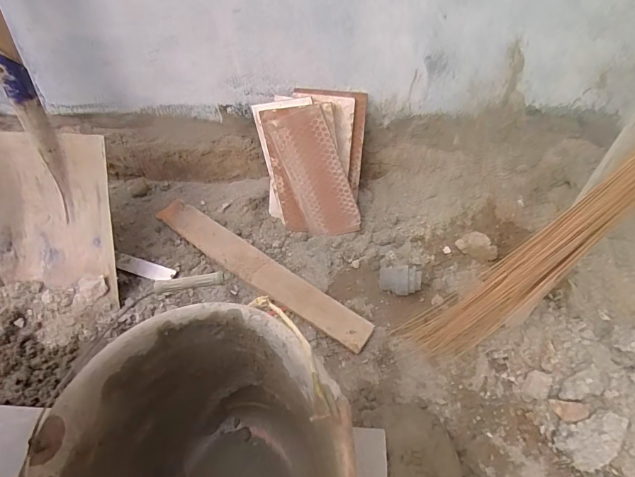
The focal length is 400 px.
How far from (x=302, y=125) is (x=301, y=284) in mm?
281

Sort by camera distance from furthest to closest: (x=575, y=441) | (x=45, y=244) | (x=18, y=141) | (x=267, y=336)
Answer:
(x=45, y=244)
(x=18, y=141)
(x=575, y=441)
(x=267, y=336)

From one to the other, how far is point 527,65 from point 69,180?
2.615 feet

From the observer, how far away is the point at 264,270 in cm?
74.7

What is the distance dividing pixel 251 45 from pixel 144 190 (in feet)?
1.283

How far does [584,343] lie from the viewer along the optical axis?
62.2 cm

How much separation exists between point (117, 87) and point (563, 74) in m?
0.775

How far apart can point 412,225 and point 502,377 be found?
0.311 meters

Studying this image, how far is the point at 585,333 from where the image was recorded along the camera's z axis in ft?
2.057

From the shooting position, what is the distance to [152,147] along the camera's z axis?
824 millimetres

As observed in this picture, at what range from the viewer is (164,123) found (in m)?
0.785

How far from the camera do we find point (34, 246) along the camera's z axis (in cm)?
74.4

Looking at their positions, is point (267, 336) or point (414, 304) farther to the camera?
point (414, 304)

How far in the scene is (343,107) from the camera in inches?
27.46

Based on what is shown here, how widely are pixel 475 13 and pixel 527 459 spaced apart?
0.656 metres

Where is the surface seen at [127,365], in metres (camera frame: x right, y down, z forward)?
(-0.194, 0.130, 0.411)

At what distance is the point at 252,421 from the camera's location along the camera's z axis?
522 mm

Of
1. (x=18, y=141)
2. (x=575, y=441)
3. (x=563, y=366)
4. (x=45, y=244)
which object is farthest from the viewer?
(x=45, y=244)

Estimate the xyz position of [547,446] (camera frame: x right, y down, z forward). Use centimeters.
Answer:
(33.1, 29.9, 57.8)

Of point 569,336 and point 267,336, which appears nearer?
point 267,336

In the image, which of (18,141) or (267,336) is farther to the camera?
(18,141)

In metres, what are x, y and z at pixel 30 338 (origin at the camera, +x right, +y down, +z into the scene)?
(-0.493, 0.171, 0.689)

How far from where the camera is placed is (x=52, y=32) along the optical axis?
68.7 centimetres
